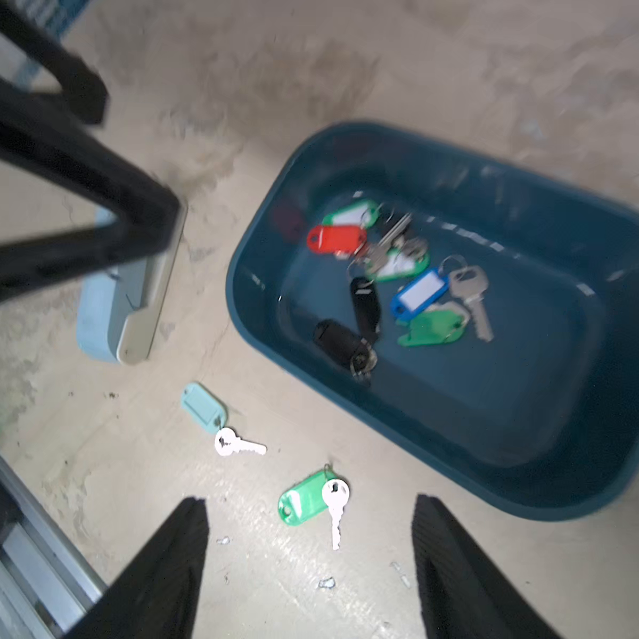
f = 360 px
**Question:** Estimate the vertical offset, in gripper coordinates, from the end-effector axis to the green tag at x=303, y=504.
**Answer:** Down: 5.5 inches.

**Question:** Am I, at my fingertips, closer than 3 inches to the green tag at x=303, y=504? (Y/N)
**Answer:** N.

